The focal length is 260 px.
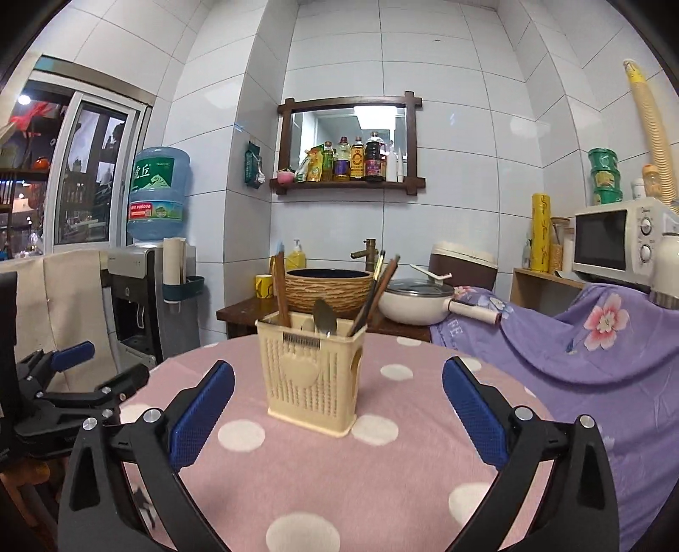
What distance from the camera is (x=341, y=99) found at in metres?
1.106

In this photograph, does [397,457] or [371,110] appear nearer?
[397,457]

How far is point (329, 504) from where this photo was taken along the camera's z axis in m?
0.205

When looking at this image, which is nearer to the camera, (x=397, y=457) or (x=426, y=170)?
(x=397, y=457)

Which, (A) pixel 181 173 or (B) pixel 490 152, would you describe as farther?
(B) pixel 490 152

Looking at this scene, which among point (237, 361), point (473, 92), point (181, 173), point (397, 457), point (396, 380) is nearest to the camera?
point (397, 457)

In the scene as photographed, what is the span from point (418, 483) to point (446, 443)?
3.49 inches

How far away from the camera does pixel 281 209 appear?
4.312 feet

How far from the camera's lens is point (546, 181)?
0.958 metres

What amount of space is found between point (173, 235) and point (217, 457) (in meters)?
0.941

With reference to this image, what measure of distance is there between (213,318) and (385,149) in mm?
1082

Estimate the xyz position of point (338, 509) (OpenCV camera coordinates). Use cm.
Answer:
(-0.1, 23.2, 19.8)

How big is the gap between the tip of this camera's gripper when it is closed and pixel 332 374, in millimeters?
193

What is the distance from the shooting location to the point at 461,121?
1046 mm

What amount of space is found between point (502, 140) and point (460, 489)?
146.7 cm

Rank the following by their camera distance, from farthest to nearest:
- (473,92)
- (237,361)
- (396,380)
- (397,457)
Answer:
(473,92) → (237,361) → (396,380) → (397,457)

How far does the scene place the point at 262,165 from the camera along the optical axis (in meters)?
1.170

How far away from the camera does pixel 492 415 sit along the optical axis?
0.223 feet

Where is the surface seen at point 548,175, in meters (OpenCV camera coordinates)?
(1.081, -0.571, 0.930)

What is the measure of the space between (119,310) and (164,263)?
37.3 centimetres

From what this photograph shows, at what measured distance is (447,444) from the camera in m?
0.292

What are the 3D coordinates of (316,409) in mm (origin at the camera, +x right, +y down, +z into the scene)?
(-31, 169, 331)

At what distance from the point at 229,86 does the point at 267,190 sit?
593 millimetres

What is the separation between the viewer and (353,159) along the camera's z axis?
1.123 meters

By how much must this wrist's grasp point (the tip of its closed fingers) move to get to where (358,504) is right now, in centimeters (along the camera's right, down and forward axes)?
(2.0, 19.6, 7.5)

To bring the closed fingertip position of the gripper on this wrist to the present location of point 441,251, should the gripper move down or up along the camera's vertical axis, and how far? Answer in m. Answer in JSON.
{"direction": "up", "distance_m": 0.175}

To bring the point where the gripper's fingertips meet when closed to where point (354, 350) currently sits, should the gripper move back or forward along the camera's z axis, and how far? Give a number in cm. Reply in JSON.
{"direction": "forward", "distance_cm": 18.4}
